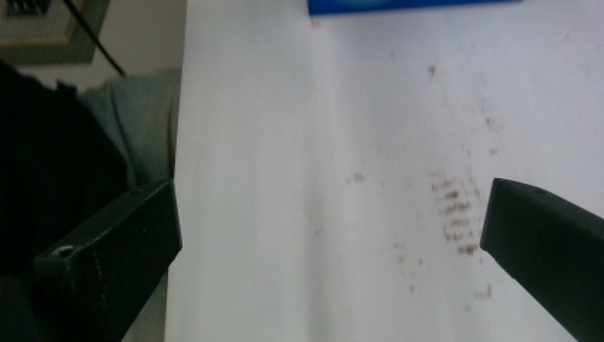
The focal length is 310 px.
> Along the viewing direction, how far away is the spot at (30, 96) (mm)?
around 328 mm
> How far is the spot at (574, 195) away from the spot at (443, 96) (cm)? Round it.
around 14 cm
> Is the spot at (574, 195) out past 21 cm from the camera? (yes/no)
yes
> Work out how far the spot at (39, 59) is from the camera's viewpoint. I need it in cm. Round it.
around 117 cm
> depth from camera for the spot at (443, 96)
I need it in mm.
around 301 mm
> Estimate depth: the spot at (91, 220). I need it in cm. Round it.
around 7 cm
